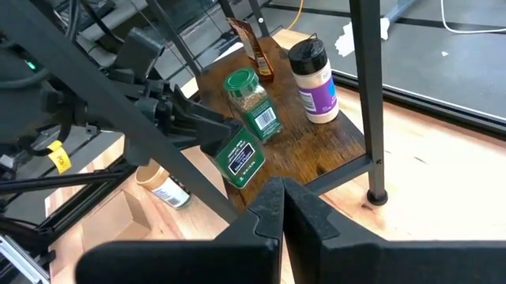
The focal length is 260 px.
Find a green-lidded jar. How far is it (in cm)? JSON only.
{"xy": [250, 98], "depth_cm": 33.4}
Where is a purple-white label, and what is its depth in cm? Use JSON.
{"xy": [319, 97], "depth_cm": 34.1}
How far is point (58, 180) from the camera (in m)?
0.555
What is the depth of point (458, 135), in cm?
40.3
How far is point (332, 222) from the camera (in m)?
0.065
